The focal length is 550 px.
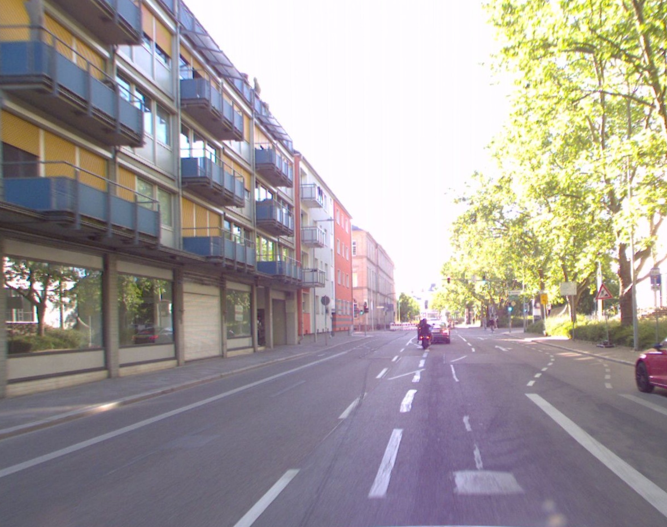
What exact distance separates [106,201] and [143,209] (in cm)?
168

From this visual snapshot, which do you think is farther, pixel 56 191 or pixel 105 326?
pixel 105 326

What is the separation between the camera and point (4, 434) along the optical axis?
29.9ft

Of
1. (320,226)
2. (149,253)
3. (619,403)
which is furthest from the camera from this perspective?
(320,226)

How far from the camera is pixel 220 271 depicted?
2383cm

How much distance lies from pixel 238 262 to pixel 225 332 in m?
3.58

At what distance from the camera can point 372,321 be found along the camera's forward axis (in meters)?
74.7

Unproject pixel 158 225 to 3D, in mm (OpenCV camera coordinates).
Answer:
(-4547, -942, 16101)

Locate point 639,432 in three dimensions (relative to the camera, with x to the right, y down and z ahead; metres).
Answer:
(4.02, 2.17, 6.45)

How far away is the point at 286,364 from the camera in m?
21.6

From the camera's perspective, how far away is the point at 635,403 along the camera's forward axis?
8.78m

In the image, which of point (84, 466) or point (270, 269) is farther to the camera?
point (270, 269)

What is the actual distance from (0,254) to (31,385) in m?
2.91

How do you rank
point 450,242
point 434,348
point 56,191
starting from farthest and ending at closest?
point 450,242, point 434,348, point 56,191

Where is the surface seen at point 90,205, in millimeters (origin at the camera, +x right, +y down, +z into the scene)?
(-5111, -1162, 13224)

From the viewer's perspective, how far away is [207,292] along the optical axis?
75.2ft

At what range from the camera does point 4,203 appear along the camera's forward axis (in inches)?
503

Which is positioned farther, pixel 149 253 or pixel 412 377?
pixel 149 253

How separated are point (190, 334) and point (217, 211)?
5459mm

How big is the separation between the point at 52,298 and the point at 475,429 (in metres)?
18.3

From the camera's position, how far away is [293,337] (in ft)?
117

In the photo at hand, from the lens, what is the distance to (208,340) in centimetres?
2258

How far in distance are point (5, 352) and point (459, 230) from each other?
38.4 metres
